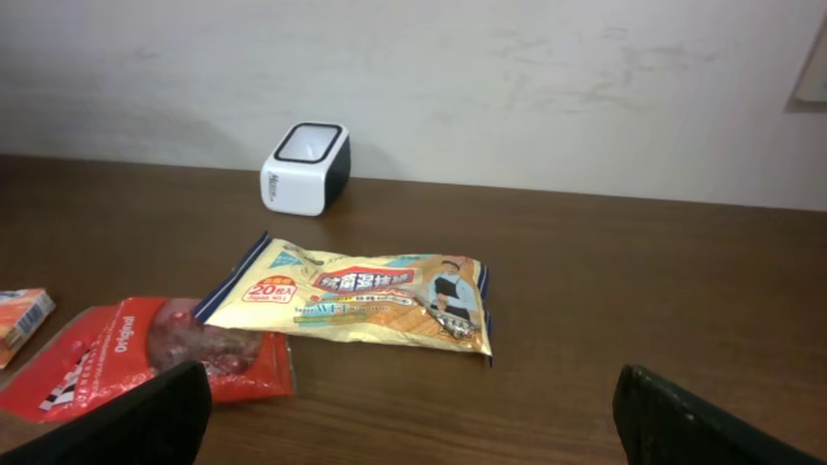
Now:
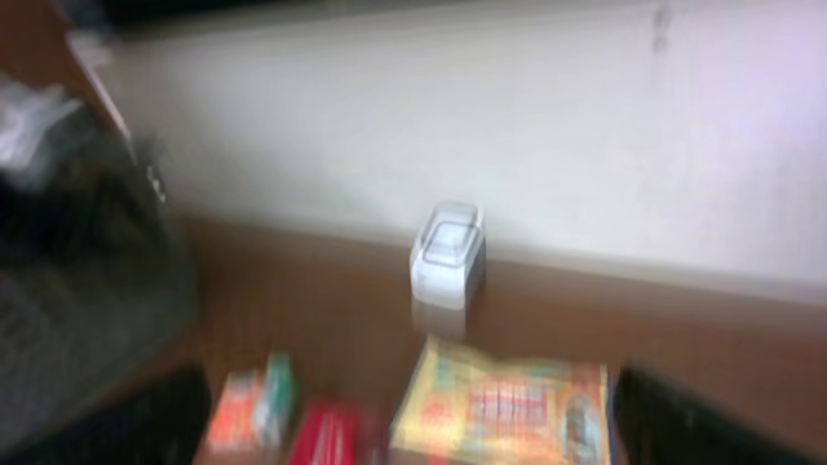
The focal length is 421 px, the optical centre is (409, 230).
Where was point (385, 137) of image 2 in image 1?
[233, 27]
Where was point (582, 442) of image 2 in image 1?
[453, 296]
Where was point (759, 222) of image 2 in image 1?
[609, 113]
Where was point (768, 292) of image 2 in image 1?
[618, 190]
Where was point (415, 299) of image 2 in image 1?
[265, 207]
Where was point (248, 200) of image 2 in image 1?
[55, 125]
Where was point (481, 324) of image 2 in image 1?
[343, 227]
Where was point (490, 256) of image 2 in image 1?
[355, 174]
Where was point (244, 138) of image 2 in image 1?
[45, 32]
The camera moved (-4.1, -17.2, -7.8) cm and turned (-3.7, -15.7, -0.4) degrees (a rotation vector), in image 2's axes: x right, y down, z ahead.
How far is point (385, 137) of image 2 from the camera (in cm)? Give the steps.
In image 1: (233, 27)
Lens distortion: small
With the camera's turn undone = (233, 27) rotated by (3.7, 15.7, 0.4) degrees = (355, 8)
Shift in y = 8 − 137 = -129 px
Pixels from centre = 8 − 230 = -222 px
Depth = (focal length × move down − pixels from centre × move ahead) / shift = (421 × (-17.2) − (-222) × (-7.8)) / (-129) = (-7241.2 − 1731.6) / (-129) = -8972.8 / (-129) = 69.6 cm
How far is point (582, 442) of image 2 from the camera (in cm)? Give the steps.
In image 1: (453, 296)
Lens distortion: small
With the camera's turn undone = (453, 296) rotated by (3.7, 15.7, 0.4) degrees = (575, 273)
Shift in y = 273 − 442 = -169 px
Pixels from centre = 273 − 230 = 43 px
Depth = (focal length × move down − pixels from centre × move ahead) / shift = (421 × (-17.2) − 43 × (-7.8)) / (-169) = (-7241.2 − (-335.4)) / (-169) = -6905.8 / (-169) = 40.9 cm
